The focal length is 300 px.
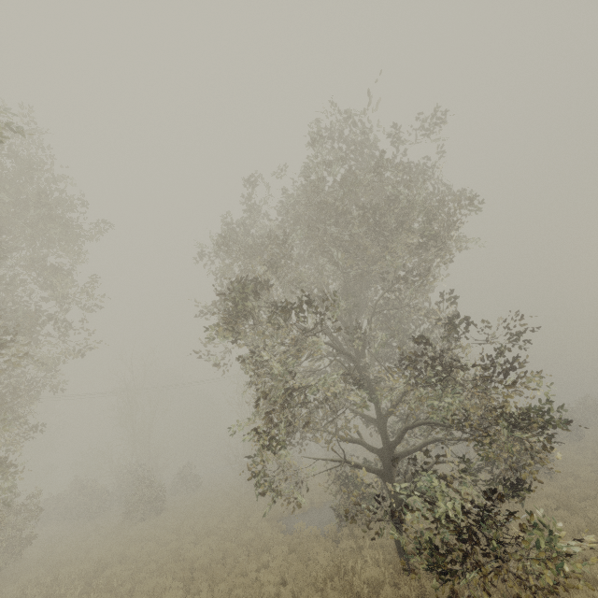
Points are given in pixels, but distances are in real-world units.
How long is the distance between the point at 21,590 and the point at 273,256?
1691cm

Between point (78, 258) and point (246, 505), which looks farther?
point (246, 505)

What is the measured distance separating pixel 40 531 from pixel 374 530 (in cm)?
2535

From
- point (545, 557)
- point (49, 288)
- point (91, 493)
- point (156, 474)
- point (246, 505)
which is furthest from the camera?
point (156, 474)

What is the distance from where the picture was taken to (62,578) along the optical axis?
13492 mm

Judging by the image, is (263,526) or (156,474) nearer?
(263,526)

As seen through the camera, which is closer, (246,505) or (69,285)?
(69,285)

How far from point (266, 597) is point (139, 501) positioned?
55.3 feet

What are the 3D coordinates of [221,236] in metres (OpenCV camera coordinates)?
(-2.65, -2.14, 10.29)

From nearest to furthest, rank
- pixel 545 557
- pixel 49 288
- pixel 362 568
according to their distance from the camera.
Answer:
pixel 545 557 < pixel 362 568 < pixel 49 288

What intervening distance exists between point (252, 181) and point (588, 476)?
71.3 ft

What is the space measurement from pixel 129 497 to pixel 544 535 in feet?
83.7

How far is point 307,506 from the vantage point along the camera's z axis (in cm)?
1877

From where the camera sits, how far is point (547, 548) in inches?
240

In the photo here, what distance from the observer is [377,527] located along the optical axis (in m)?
13.7

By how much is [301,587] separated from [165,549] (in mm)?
9034

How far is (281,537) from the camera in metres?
13.7

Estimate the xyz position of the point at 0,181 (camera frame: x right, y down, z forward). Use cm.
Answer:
(-1092, -429, 1094)

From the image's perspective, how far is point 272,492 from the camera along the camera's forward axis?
8203 mm
